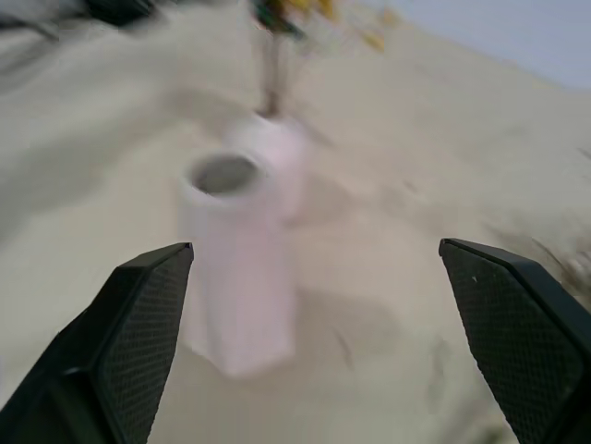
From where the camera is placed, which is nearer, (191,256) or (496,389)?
(496,389)

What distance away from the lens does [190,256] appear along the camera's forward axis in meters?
0.10

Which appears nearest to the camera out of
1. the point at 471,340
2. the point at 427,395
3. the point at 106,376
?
the point at 106,376

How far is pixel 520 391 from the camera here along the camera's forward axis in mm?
69

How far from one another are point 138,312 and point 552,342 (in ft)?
0.24

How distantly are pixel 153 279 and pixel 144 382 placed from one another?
0.065 feet

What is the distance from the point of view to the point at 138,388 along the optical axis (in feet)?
0.22

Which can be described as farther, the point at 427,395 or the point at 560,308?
the point at 427,395

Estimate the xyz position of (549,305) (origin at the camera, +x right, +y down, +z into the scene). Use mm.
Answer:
(46, 15, 63)

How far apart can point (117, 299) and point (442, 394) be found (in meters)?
0.25

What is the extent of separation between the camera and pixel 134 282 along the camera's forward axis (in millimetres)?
71

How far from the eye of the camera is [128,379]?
6.4cm

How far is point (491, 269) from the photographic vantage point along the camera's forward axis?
0.258 feet

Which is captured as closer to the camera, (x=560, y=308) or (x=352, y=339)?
(x=560, y=308)

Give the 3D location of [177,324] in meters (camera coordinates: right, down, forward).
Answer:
(-0.028, 0.026, 0.090)

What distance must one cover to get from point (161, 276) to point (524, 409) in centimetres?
7.7

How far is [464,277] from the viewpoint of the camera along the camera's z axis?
0.299ft

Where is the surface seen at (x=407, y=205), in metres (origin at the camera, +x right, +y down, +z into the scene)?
(0.124, -0.014, 0.381)

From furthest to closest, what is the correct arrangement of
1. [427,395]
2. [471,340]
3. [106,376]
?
[427,395], [471,340], [106,376]

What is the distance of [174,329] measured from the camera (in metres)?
0.09

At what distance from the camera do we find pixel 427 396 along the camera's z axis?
0.24m

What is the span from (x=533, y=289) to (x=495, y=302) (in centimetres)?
1.0
